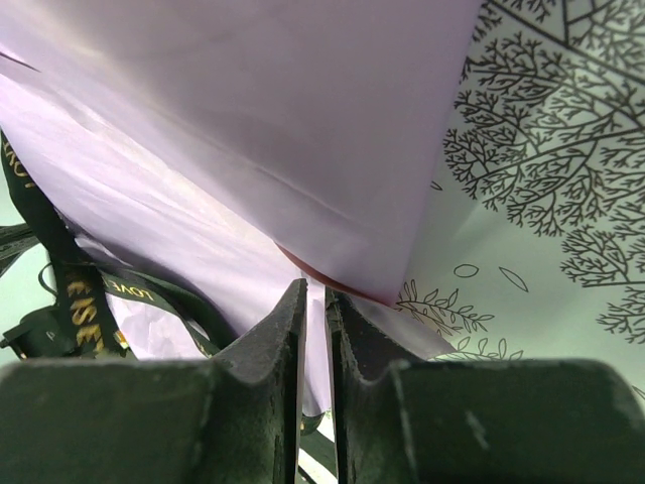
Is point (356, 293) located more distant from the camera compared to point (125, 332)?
no
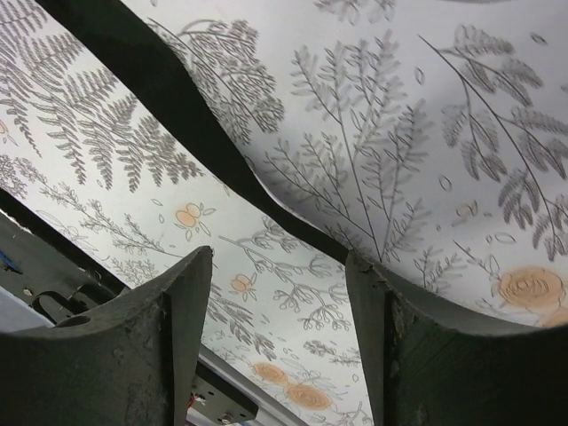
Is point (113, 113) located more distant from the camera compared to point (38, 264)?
no
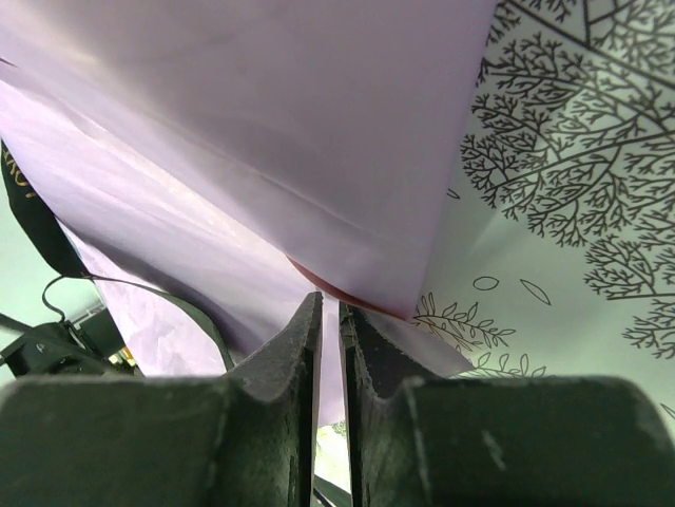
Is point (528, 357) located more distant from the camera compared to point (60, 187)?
no
